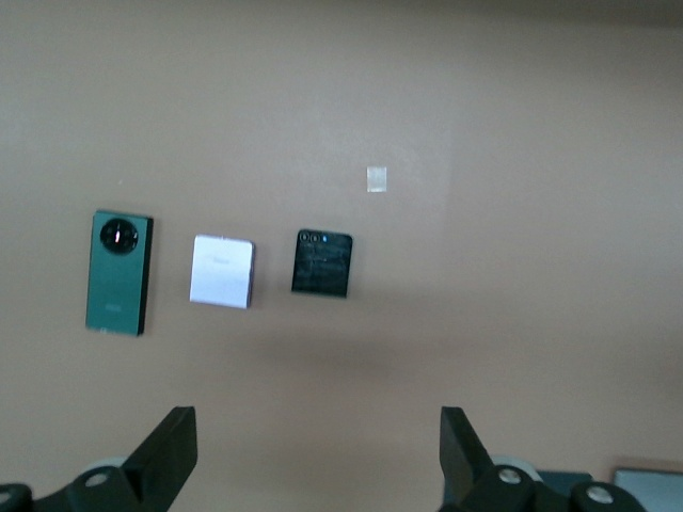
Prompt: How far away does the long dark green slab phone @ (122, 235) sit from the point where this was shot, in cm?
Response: 52 centimetres

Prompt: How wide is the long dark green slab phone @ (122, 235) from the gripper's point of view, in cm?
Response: 7 centimetres

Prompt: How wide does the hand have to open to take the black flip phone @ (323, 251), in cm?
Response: 7 centimetres

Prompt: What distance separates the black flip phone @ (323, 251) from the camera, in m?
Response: 0.53 metres

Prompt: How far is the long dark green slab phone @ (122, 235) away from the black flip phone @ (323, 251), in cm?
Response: 25 centimetres

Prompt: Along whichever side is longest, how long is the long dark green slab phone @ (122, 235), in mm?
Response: 155 millimetres

